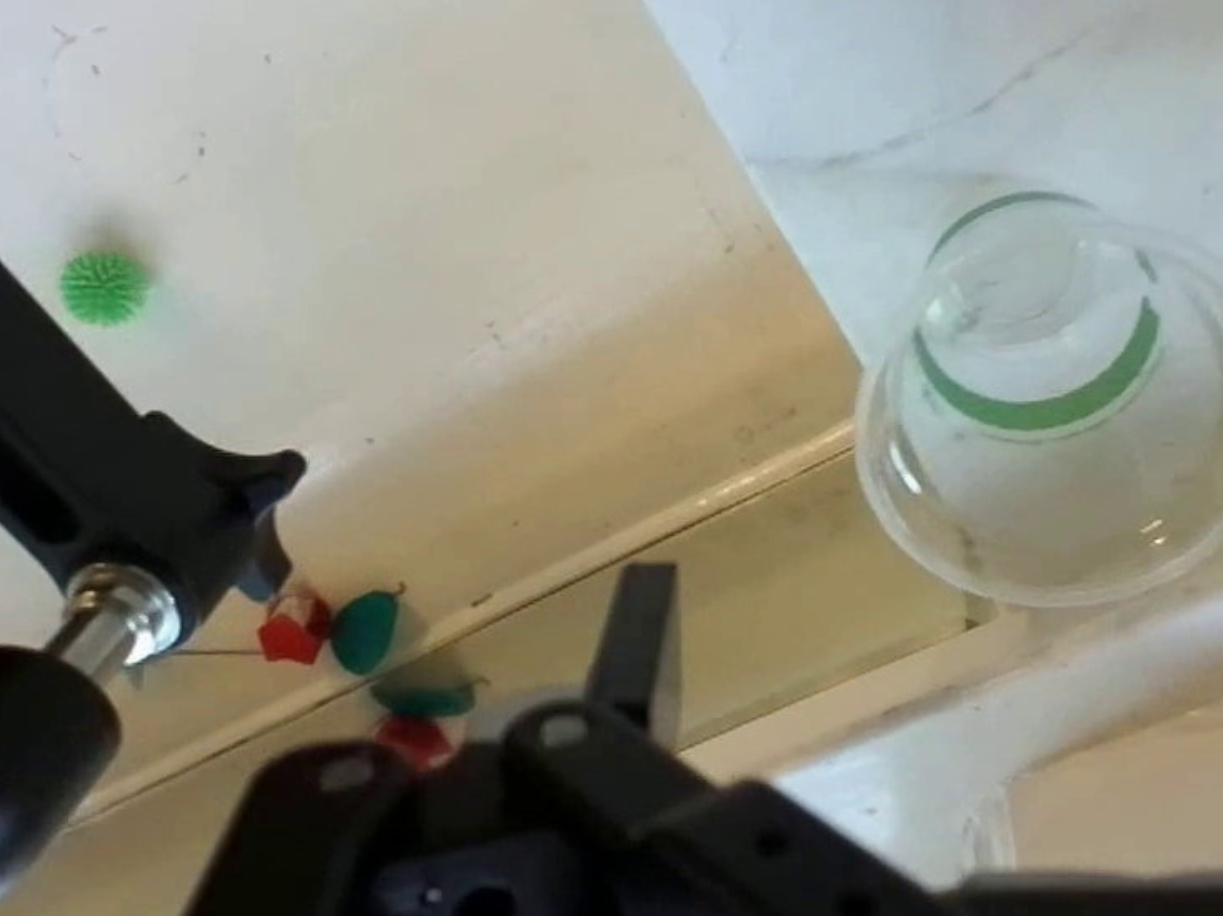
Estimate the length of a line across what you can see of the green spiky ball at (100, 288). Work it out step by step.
Physical size ≈ 4.6 cm
Endpoints: (60, 288), (149, 288)
Size in pixels = 149 − 60 = 89 px
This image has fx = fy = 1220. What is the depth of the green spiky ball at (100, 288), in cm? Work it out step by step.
Depth = focal length × physical size ÷ size in pixels = 1220 × 4.6 ÷ 89 = 63.1 cm
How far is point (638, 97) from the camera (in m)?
0.571
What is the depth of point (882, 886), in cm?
8.8
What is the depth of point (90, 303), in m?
0.634
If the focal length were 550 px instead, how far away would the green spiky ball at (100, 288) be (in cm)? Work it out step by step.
Depth = focal length × physical size ÷ size in pixels = 550 × 4.6 ÷ 89 = 28.4 cm
